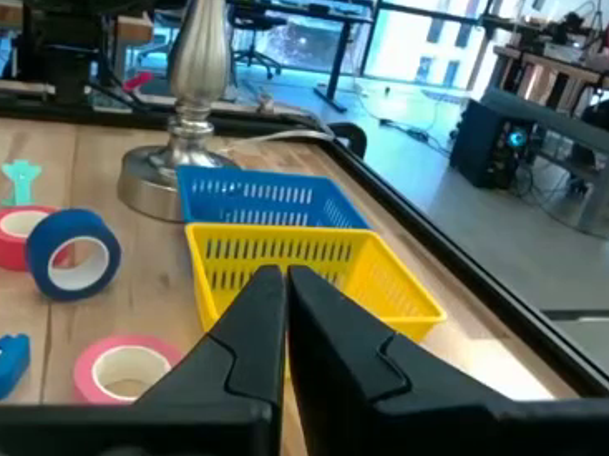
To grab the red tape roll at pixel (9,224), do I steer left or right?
left

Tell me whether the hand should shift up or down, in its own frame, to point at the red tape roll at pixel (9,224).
down

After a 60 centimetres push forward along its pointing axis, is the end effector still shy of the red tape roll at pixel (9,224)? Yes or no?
no

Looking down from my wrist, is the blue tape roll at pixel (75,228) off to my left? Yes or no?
yes

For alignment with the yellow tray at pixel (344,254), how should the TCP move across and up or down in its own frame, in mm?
67 millimetres to the right, 131 millimetres down

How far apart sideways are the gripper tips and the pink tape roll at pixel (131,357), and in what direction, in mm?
76 millimetres to the left

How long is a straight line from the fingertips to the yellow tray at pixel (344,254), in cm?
32.6 centimetres

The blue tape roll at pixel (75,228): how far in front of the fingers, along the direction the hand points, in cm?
23.4 centimetres

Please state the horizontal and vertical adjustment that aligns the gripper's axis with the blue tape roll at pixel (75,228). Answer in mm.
123 millimetres to the left, 85 millimetres down

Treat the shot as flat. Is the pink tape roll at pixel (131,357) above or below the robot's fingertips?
below

